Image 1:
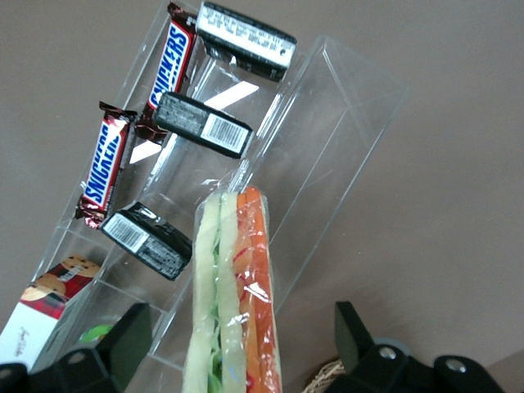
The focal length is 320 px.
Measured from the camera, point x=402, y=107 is 38.1 cm away.
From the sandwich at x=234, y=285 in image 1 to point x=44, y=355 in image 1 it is 25.6 cm.
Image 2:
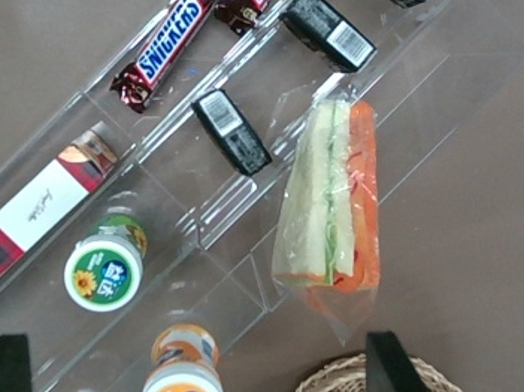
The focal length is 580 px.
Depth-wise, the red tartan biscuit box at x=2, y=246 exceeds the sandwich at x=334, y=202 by 9.5 cm.
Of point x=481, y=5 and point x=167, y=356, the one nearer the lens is point x=167, y=356.
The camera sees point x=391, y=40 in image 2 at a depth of 57.6 cm.
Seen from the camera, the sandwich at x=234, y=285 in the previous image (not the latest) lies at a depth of 19.3 cm.
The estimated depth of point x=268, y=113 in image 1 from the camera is 37.9 cm.
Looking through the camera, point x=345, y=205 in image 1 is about 40.0 cm away.
